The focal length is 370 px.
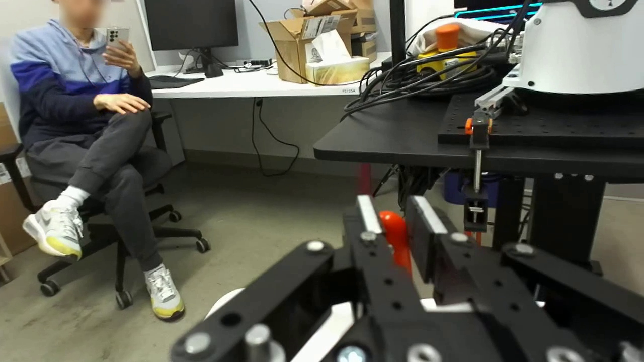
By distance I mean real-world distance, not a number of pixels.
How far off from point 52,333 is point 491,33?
1.66 m

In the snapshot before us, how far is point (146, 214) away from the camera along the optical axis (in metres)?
1.32

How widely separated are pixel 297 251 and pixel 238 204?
6.878ft

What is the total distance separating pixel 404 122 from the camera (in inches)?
21.45

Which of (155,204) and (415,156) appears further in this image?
(155,204)

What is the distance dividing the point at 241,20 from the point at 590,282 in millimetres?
2329

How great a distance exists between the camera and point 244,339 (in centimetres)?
8.5

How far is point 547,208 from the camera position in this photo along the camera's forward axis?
0.48m

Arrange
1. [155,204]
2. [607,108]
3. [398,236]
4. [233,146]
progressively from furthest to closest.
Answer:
[233,146] → [155,204] → [607,108] → [398,236]

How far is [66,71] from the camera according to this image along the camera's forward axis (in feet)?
4.51

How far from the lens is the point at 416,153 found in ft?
1.41

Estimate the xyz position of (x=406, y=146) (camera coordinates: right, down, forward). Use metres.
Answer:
(0.105, -0.043, 0.457)

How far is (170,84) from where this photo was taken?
72.30 inches

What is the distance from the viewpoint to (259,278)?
107 millimetres

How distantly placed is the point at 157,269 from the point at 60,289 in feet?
1.86

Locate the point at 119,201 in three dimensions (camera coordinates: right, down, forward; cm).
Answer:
(-68.0, 6.9, 124.4)

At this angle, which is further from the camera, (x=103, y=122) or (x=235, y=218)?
(x=235, y=218)

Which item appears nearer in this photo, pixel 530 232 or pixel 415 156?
pixel 415 156

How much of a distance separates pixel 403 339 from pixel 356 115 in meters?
0.56

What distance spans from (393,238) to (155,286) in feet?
4.59

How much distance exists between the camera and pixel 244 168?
267.9 cm

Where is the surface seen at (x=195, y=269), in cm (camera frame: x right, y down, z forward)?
(-55.3, 39.1, 162.7)

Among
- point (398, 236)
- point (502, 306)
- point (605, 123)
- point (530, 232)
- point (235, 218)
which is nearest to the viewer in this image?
point (502, 306)
